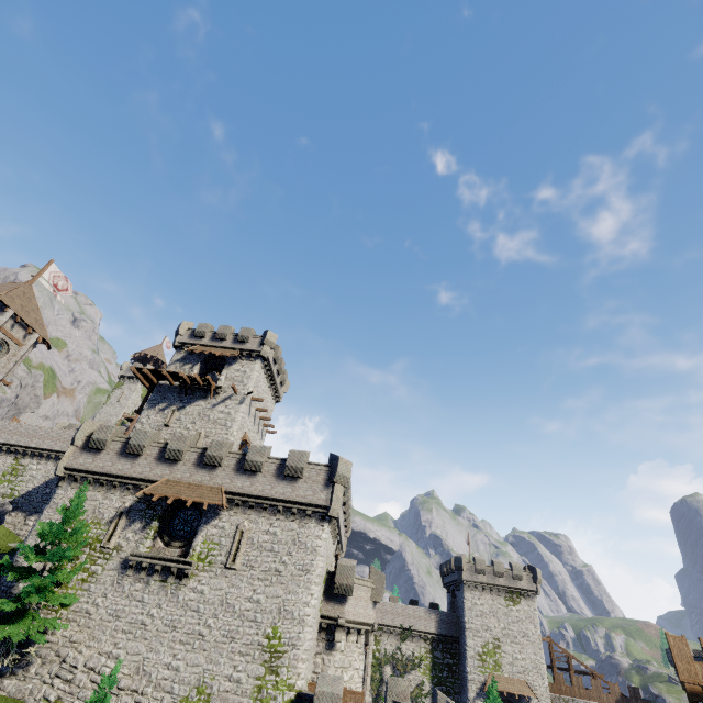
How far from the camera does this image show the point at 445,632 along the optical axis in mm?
47406

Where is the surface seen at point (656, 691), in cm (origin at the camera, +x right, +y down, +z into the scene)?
(6125, 6831, 7062)

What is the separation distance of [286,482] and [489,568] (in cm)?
4005

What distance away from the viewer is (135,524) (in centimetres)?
2367

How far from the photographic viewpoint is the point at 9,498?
3728 cm

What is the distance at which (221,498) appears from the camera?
23828 mm

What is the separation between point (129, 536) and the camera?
76.2 feet

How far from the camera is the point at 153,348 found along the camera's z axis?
258 feet

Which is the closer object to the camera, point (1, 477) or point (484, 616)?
point (1, 477)

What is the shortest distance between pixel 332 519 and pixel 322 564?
272cm

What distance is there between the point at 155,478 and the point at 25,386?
79466 millimetres

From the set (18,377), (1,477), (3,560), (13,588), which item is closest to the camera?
(3,560)

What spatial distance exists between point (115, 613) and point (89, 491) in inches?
329

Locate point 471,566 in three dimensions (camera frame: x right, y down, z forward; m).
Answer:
(16.88, 30.15, 49.34)

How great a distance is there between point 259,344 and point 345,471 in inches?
766

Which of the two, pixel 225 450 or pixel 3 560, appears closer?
pixel 3 560

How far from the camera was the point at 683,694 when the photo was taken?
2744 inches

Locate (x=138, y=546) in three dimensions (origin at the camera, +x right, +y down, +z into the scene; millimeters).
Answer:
(-13832, 12688, 22875)

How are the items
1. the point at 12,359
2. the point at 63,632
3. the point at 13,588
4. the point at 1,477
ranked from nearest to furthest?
the point at 63,632, the point at 13,588, the point at 12,359, the point at 1,477

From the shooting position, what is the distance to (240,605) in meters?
21.0

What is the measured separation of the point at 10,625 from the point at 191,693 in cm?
955

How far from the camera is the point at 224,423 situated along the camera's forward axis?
112 ft

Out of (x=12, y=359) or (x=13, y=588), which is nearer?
(x=13, y=588)
